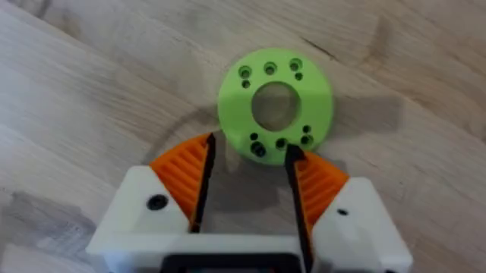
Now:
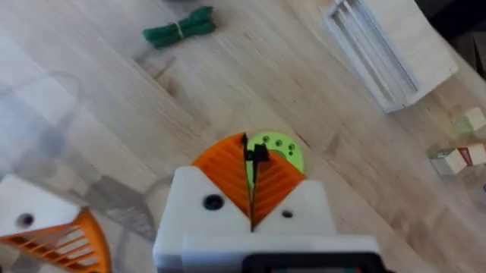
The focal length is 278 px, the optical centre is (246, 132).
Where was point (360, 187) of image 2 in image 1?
[445, 106]
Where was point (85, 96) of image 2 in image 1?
out of view
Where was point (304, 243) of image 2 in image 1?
on the gripper
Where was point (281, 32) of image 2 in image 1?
out of view
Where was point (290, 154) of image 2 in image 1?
[298, 78]
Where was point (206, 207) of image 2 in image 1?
on the gripper
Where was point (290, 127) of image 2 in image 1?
[291, 33]
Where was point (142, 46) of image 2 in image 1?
out of view
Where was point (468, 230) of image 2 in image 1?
out of view
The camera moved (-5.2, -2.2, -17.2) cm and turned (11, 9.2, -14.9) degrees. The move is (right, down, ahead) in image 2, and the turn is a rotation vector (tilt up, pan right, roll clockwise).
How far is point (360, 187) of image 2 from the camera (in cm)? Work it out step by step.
In image 1: (445, 106)
Lens distortion: small
Corrected for the turn = (445, 106) rotated by (-11, -9.2, 14.9) degrees = (380, 202)
Shift in x = 380 - 360 = 20 px
Pixels from centre = 380 - 246 = 134 px
Depth = (focal length * move right - pixels from centre * move ahead) / shift = (278 * (-5.2) - 134 * (-17.2)) / 20 = (-1445.6 - (-2304.8)) / 20 = 859.2 / 20 = 43.0 cm
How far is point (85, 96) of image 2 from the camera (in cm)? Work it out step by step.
In image 1: out of view, so can't triangulate
Estimated depth ≈ 36.6 cm
